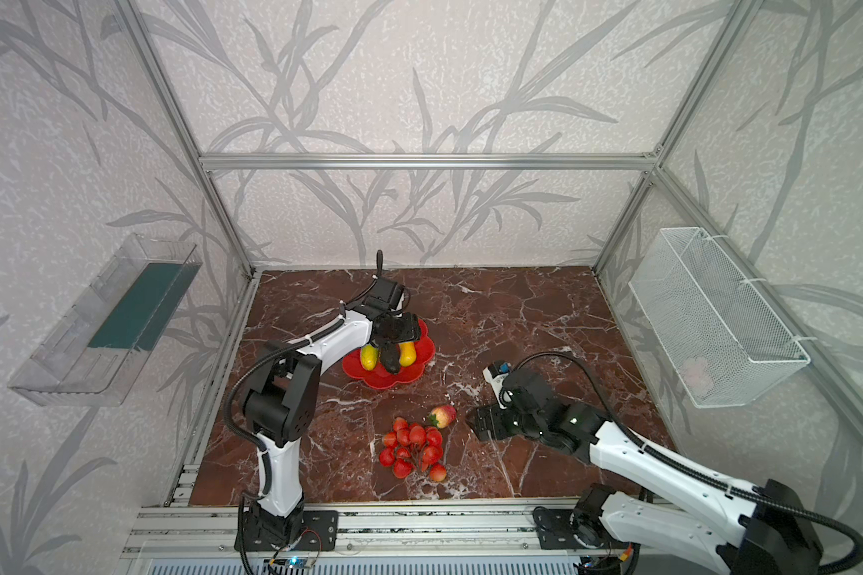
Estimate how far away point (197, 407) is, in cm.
97.8
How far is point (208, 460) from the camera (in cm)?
85.6
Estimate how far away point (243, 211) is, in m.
1.097
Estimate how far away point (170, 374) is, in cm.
88.5
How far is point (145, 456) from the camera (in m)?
0.804
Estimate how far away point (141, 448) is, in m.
0.793
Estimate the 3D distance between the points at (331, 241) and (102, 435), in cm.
74.9
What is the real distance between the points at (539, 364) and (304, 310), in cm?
70.3
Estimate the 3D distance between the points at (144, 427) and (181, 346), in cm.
20.4
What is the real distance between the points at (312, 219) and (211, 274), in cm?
33.2
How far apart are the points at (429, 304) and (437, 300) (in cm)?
3.1
